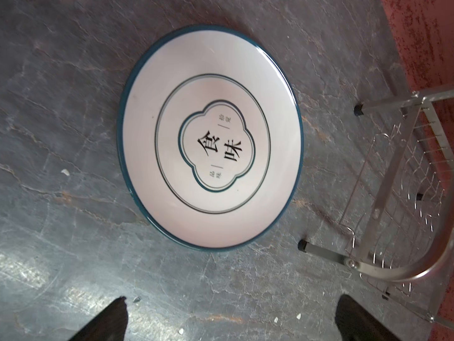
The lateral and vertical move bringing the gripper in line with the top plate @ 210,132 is 0.022m to the left and 0.037m up.
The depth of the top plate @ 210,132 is 0.213m.
